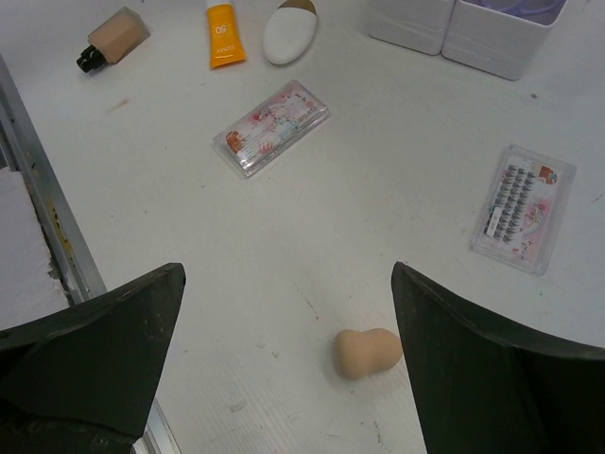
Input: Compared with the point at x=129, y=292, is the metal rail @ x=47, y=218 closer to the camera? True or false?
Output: false
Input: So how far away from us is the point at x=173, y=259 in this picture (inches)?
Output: 14.5
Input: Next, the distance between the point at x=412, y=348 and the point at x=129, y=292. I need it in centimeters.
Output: 9.2
